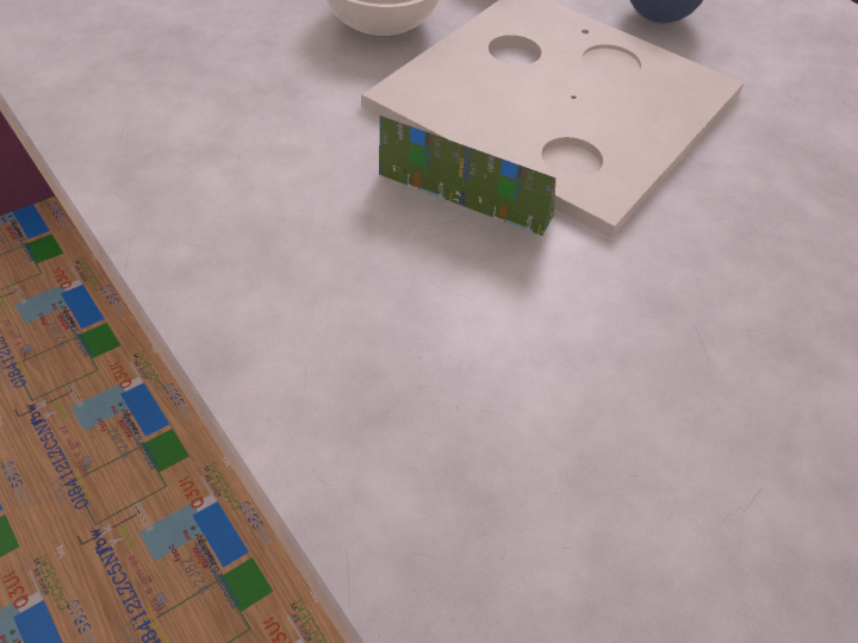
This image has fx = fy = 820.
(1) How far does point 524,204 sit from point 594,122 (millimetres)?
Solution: around 116 millimetres
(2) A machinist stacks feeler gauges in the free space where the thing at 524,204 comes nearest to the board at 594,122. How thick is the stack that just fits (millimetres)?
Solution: around 7 millimetres
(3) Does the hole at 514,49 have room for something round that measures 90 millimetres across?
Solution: no
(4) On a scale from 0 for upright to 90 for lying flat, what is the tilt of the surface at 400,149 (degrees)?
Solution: around 0°
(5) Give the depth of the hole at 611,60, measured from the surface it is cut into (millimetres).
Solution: around 3 millimetres
